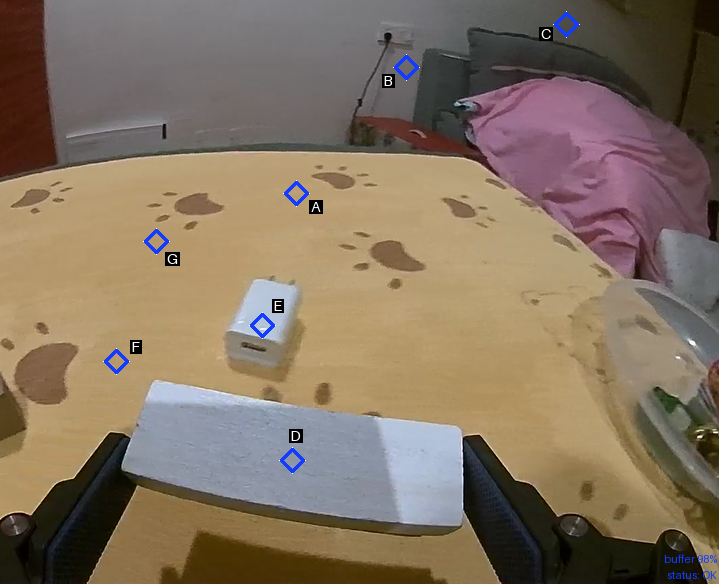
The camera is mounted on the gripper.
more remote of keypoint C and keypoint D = Keypoint C.
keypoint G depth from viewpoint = 270mm.
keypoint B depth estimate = 1662mm.
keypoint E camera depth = 198mm.
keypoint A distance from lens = 364mm.
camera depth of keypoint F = 183mm.
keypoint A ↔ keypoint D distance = 300mm.
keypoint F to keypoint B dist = 1838mm.
